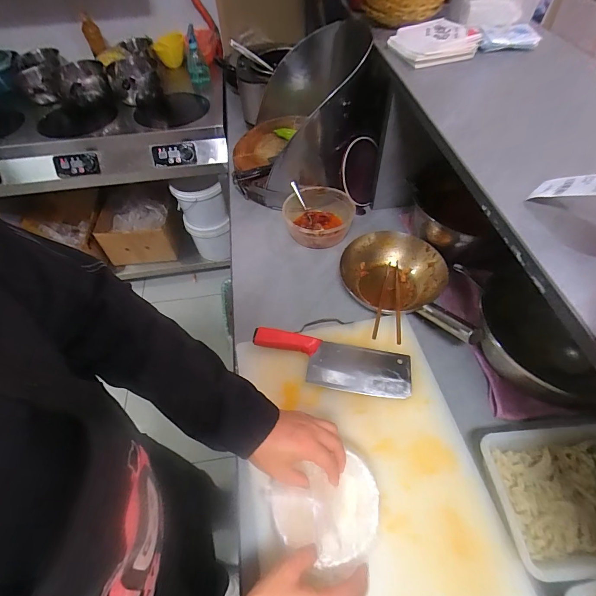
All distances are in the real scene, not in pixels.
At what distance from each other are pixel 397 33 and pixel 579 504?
0.869 m

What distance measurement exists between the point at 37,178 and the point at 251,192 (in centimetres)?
80.4

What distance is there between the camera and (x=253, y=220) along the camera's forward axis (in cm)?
89.2

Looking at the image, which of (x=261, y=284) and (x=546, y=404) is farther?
(x=261, y=284)

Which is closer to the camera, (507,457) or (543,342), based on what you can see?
(507,457)

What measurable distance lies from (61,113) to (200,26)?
0.589 meters

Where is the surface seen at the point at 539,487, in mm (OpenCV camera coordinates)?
(359, 282, 513)

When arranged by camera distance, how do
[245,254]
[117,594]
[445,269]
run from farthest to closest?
[245,254] > [445,269] > [117,594]

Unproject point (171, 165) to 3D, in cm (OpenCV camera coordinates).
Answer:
(-43.5, -45.6, 118.7)

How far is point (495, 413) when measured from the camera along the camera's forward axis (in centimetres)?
58.6

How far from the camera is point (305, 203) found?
92.0 cm

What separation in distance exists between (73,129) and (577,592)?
170.4 cm

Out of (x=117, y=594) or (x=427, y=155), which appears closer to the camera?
(x=117, y=594)

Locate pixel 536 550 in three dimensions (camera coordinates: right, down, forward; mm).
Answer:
(320, 339, 463)

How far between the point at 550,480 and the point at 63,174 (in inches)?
58.28

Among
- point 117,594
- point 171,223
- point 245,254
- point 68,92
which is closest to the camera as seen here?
point 117,594

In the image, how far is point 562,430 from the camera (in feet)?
1.690

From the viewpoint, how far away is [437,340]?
68.6cm

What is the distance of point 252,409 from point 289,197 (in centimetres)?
59.3

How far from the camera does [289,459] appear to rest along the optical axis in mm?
421

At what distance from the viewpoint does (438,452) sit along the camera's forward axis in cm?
56.0

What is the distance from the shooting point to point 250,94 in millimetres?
1011

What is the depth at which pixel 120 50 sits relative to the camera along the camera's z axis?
1255 mm
